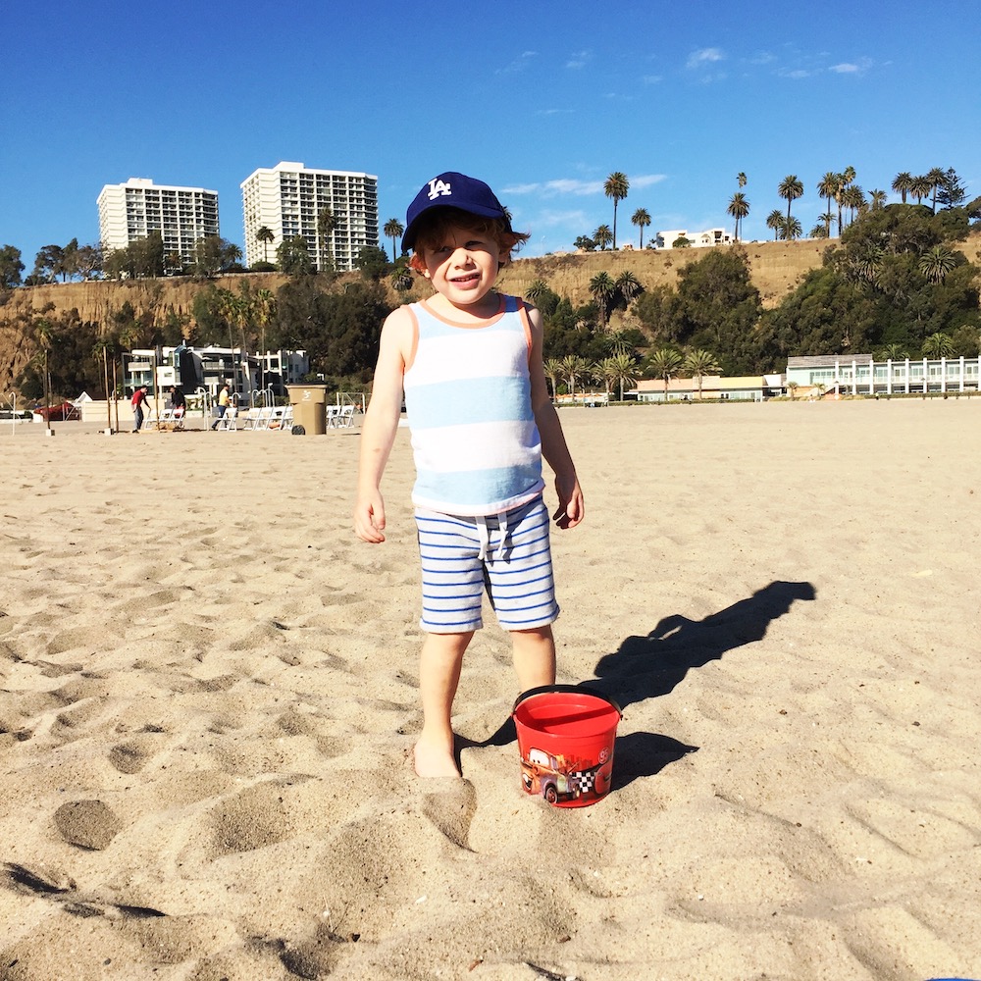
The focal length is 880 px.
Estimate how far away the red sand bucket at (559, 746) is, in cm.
232.2
